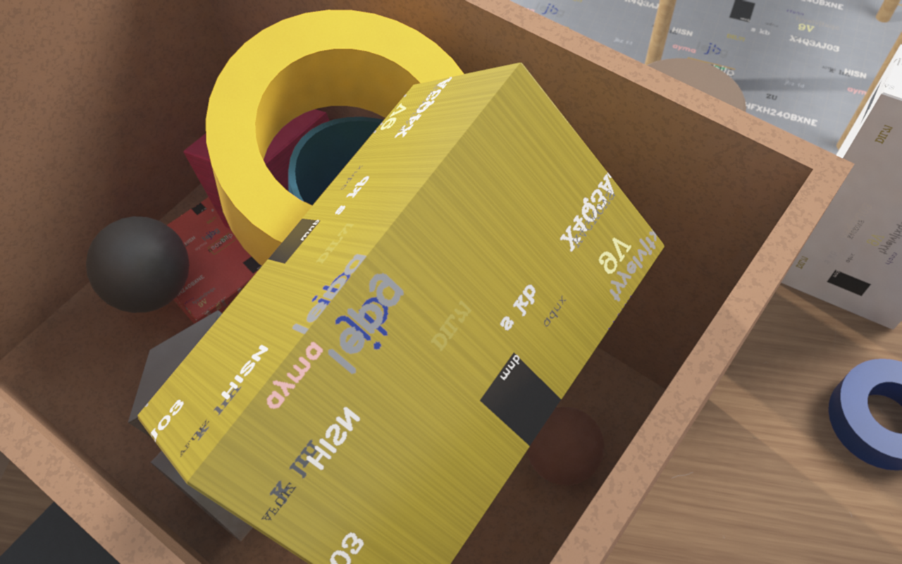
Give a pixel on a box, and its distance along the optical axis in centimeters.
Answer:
(409, 329), 24.3 centimeters

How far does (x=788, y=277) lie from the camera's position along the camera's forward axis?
519 millimetres

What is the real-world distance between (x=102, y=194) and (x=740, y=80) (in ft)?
4.524

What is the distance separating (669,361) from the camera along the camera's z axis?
0.461 metres

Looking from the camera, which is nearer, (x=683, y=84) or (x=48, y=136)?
(x=683, y=84)

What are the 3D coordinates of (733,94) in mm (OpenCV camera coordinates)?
(146, -97, 417)

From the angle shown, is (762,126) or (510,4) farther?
(510,4)

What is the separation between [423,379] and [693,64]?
270mm

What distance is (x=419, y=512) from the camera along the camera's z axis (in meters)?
0.252

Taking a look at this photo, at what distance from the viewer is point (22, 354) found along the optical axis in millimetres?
512

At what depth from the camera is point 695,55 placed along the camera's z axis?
162.5cm

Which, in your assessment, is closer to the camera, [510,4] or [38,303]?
[510,4]

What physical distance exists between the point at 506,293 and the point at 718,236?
14.3 cm

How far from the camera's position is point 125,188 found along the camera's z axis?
521 mm

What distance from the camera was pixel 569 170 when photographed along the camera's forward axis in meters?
0.268

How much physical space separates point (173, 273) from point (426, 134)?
252mm

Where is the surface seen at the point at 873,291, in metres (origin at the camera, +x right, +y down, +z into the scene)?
(0.256, 0.006, 0.489)

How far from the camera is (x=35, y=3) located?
40.5 centimetres
